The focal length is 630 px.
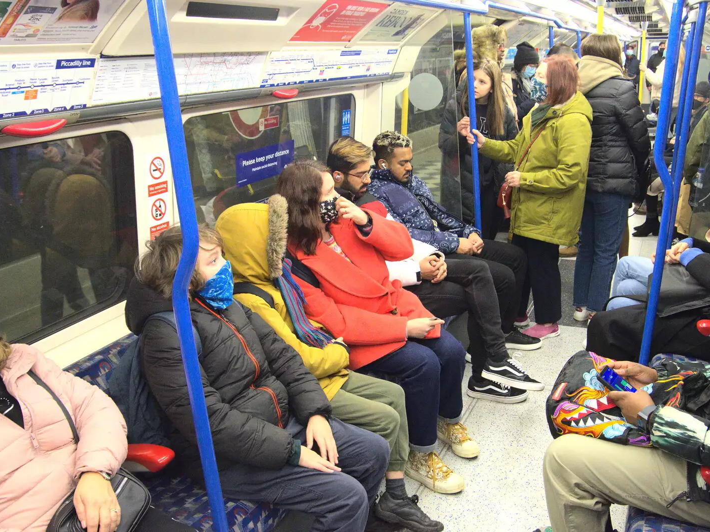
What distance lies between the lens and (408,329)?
3027 millimetres

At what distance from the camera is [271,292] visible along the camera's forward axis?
2723mm

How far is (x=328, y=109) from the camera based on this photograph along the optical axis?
4.48 metres

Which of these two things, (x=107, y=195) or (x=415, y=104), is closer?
(x=107, y=195)

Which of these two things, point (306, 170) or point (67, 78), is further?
point (306, 170)

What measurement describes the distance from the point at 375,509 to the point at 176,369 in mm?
1185

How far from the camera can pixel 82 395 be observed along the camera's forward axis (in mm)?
2015

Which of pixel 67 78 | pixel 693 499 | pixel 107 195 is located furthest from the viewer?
pixel 107 195

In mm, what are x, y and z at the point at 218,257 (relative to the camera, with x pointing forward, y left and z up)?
(2302, 497, 30)

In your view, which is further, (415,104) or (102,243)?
(415,104)

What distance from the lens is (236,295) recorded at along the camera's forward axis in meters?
2.68

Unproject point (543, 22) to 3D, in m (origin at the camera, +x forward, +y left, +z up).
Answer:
(8.35, -2.52, 3.27)

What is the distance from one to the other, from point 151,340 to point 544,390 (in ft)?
8.40

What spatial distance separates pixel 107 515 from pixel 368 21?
10.0 ft

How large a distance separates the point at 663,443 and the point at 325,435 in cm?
116

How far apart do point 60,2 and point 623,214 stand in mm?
3768

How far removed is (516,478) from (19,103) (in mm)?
2658

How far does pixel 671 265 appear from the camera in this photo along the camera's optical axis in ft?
10.6

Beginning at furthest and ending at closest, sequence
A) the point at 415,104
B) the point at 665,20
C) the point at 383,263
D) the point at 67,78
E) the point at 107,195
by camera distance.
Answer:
the point at 665,20, the point at 415,104, the point at 383,263, the point at 107,195, the point at 67,78

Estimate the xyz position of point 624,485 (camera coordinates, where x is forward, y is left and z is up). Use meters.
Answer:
(2.02, -0.87, -0.71)

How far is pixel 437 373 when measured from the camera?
117 inches

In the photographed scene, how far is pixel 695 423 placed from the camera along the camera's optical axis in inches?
73.2

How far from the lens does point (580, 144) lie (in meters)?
3.98
